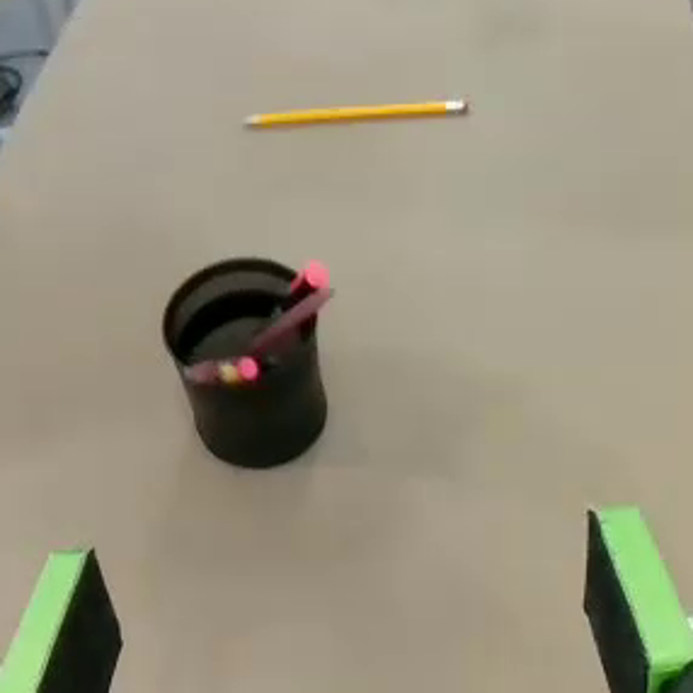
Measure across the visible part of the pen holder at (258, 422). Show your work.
Physical span ≈ 12.2 cm
Opposite edges: (217, 265), (287, 462)
Span in pixels = sqrt((287 - 217)^2 + (462 - 265)^2) = 209 px
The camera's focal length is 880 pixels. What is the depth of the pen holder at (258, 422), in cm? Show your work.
Depth = focal length * physical span / span in pixels = 880 * 12.2 / 209 = 51.4 cm
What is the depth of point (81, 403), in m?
0.554
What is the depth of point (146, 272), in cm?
61.4
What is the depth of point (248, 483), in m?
0.516
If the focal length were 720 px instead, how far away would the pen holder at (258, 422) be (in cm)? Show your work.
Depth = focal length * physical span / span in pixels = 720 * 12.2 / 209 = 42.0 cm
